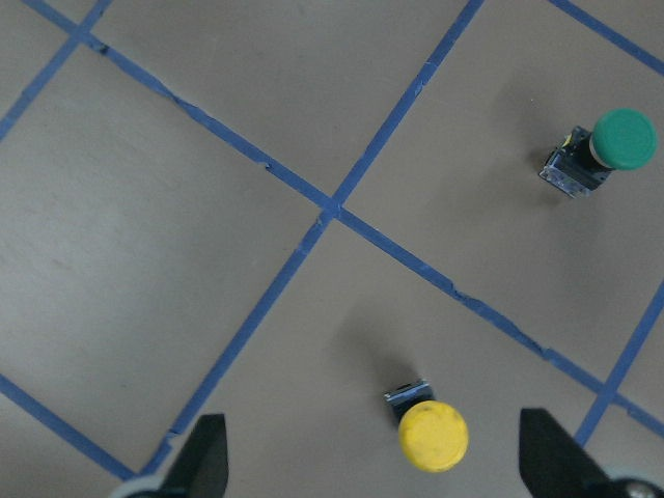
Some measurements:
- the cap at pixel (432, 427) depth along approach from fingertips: 0.110 meters
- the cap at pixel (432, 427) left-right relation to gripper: Right
